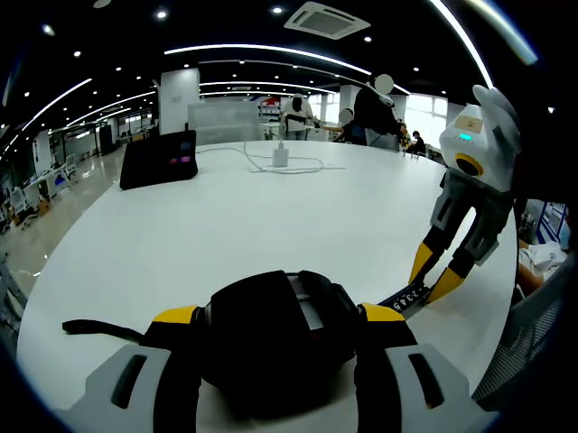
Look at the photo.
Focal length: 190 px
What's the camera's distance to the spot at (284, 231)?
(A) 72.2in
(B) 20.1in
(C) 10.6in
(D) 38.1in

C

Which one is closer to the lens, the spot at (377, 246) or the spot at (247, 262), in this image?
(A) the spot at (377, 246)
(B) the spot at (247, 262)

B

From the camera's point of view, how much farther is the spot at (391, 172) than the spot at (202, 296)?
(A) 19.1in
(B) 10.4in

A

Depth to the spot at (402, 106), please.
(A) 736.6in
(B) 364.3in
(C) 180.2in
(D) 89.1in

C

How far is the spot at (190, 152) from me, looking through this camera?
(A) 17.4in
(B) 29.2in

A

